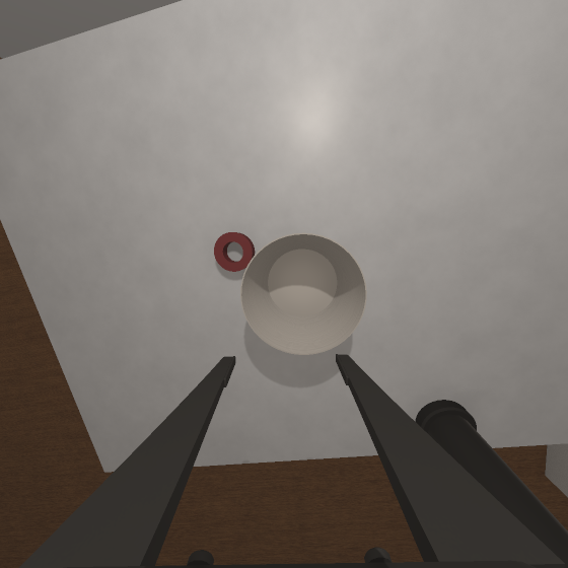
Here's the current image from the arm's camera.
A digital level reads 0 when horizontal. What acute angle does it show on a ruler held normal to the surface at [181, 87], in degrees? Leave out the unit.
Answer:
90
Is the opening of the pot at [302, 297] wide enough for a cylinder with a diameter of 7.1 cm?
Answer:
Yes
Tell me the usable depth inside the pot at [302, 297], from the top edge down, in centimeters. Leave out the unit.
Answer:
8.2
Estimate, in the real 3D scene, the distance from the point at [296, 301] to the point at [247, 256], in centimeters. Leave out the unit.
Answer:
10.7
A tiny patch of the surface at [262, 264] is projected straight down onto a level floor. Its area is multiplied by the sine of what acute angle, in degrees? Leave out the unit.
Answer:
14
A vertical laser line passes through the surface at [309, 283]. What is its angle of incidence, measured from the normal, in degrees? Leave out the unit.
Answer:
0
